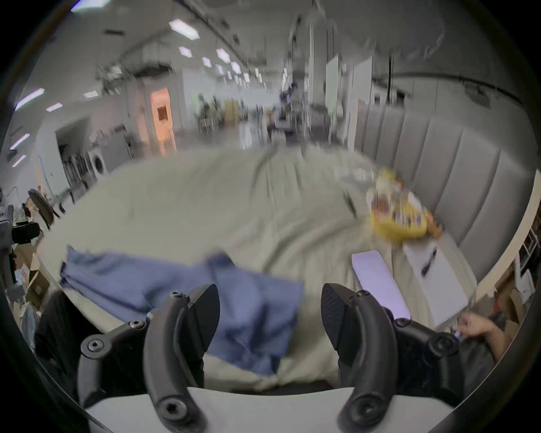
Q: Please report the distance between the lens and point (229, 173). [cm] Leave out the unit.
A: 63.4
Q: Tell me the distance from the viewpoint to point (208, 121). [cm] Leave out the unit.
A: 503.6
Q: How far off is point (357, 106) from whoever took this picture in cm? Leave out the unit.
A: 81.3
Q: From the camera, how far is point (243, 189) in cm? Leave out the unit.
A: 52.3
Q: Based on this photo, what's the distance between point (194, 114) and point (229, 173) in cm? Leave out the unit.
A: 687.5
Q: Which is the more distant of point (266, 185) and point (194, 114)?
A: point (194, 114)
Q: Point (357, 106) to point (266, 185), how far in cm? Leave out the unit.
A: 92.0
